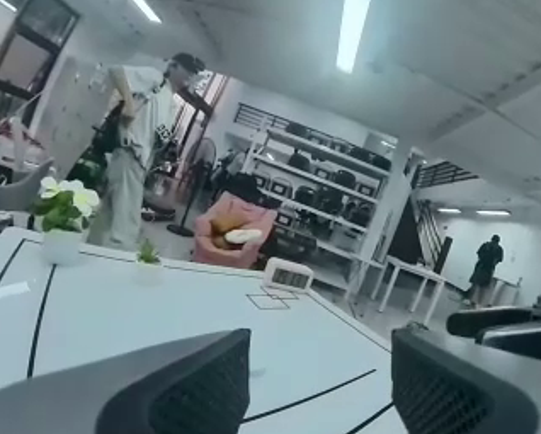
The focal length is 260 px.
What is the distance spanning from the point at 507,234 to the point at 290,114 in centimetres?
508.6

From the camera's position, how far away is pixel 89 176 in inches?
55.14

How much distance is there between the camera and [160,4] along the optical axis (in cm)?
277.2

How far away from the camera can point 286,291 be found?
0.74 metres

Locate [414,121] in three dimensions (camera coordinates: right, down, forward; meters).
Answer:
(2.138, -1.469, 3.351)

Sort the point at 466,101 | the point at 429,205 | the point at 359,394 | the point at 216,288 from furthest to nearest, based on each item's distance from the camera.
the point at 429,205 > the point at 466,101 > the point at 216,288 > the point at 359,394

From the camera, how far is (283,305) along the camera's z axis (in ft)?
2.09

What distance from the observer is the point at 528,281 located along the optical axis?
3287 millimetres

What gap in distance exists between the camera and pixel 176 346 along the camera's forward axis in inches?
3.13

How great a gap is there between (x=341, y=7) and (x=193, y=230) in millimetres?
3394

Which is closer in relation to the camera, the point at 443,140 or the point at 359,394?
the point at 359,394

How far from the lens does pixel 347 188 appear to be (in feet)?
11.88

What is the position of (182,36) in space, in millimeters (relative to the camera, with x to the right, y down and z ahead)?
(-1471, -2777, 3538)

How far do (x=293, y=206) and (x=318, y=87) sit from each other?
6.203 ft

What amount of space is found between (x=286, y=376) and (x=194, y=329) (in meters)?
0.17

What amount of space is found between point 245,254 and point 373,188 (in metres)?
2.34

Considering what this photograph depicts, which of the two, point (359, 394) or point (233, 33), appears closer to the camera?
point (359, 394)

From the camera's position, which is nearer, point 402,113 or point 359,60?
point 359,60

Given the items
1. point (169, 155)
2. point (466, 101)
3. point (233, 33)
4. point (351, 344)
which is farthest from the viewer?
point (233, 33)

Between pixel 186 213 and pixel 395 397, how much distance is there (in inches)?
162.23

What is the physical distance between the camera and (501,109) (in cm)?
189.9

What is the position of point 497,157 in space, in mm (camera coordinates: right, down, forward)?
(3364, -906, 2874)

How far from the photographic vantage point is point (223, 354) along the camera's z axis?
83 mm
